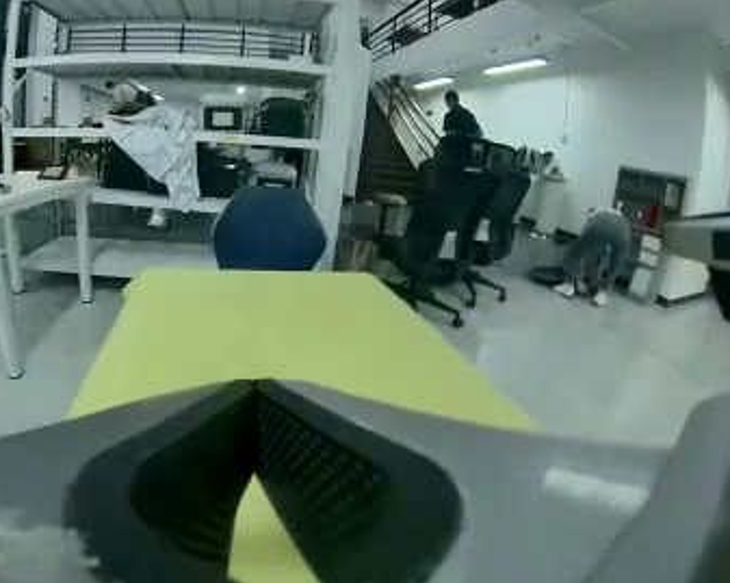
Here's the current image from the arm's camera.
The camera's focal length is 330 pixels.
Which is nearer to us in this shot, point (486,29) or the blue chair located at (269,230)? blue chair located at (269,230)
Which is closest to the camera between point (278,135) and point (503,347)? point (278,135)
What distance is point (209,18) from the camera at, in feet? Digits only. 5.0
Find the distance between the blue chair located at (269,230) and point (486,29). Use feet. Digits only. 15.0
